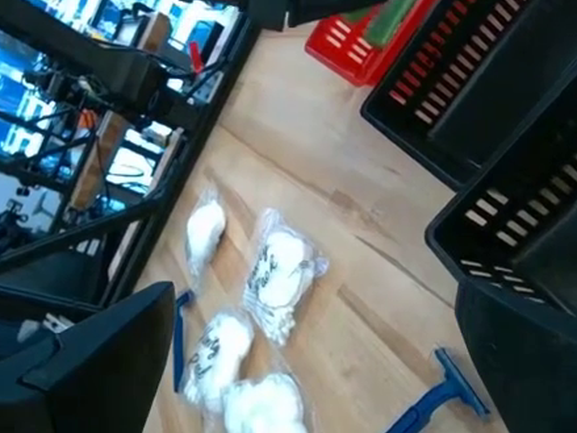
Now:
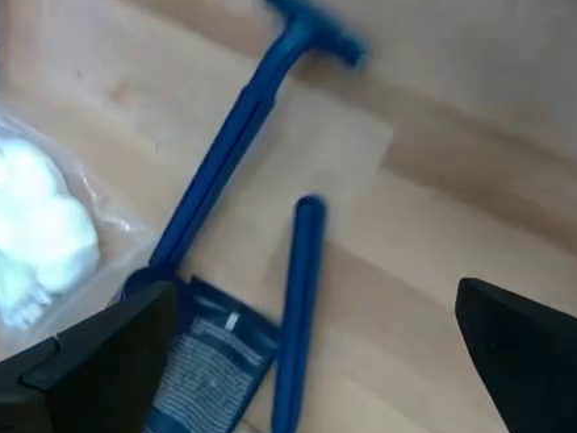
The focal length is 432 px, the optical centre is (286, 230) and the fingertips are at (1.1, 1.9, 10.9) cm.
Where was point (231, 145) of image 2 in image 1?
out of view
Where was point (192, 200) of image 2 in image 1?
out of view
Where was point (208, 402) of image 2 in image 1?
out of view
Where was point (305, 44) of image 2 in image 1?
[454, 394]
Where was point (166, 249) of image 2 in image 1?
out of view
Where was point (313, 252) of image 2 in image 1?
out of view
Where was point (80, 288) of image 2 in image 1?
out of view
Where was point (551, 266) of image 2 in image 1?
out of view
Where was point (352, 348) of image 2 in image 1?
out of view
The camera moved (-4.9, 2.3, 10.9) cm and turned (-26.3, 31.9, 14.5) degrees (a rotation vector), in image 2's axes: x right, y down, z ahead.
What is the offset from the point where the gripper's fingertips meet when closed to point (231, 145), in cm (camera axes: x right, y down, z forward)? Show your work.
In image 1: out of view, so can't triangulate
Depth by eye ≈ 14.0 cm
Right of the camera = (x − centre x) × depth ÷ focal length = (231 − 286) × 14.0 ÷ 432 = -1.8 cm
Down from the camera = (y − centre y) × depth ÷ focal length = (145 − 230) × 14.0 ÷ 432 = -2.8 cm
From the fingertips = (right, down, depth) − fingertips = (-1.8, -2.8, 14.0) − (1.1, 1.9, 10.9) = (-2.9, -4.7, 3.1) cm
Between the fingers? no
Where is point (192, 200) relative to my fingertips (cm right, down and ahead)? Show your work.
In image 1: out of view, so can't triangulate
Depth by eye ≈ 15.3 cm
Right of the camera = (x − centre x) × depth ÷ focal length = (192 − 286) × 15.3 ÷ 432 = -3.3 cm
Down from the camera = (y − centre y) × depth ÷ focal length = (200 − 230) × 15.3 ÷ 432 = -1.1 cm
From the fingertips = (right, down, depth) − fingertips = (-3.3, -1.1, 15.3) − (1.1, 1.9, 10.9) = (-4.4, -3.0, 4.4) cm
Between the fingers? no
